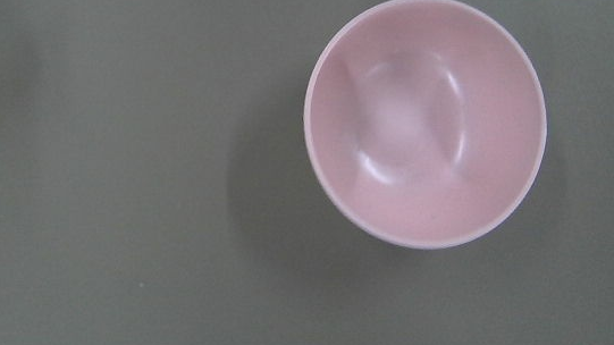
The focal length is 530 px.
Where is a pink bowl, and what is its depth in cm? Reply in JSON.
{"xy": [426, 108], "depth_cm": 34.7}
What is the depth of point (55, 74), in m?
0.345
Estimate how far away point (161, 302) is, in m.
0.334
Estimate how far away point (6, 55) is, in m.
0.345
